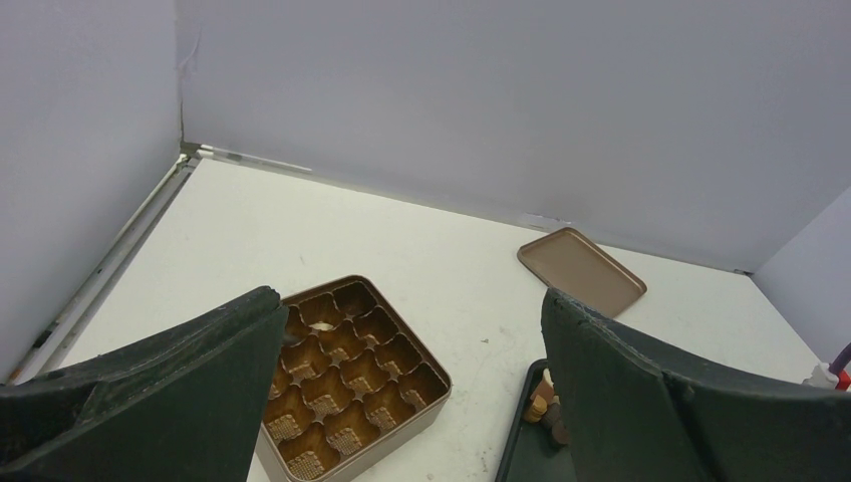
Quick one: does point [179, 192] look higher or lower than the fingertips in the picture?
Higher.
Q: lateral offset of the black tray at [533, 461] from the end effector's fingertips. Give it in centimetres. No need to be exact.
Right 12 centimeters.
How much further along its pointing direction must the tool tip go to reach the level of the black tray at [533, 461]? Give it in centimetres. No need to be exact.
4 centimeters.
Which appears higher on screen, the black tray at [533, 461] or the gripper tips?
The gripper tips.
